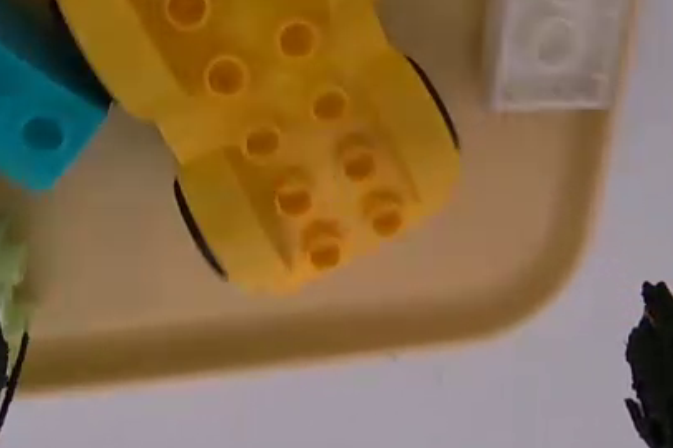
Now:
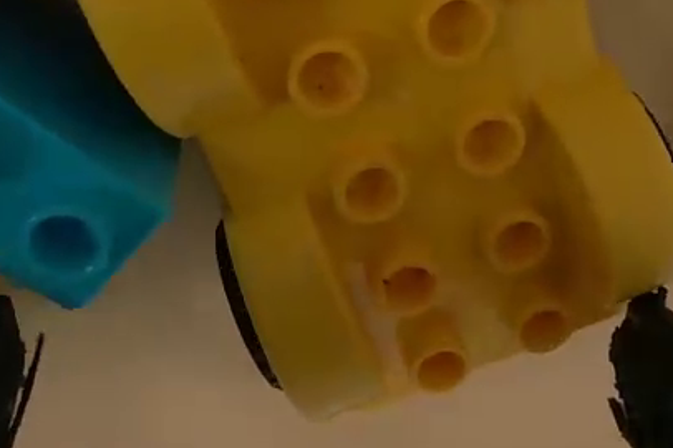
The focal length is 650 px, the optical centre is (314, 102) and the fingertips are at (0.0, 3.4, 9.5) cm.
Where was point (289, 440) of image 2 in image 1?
[237, 303]
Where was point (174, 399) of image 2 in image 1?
[151, 277]
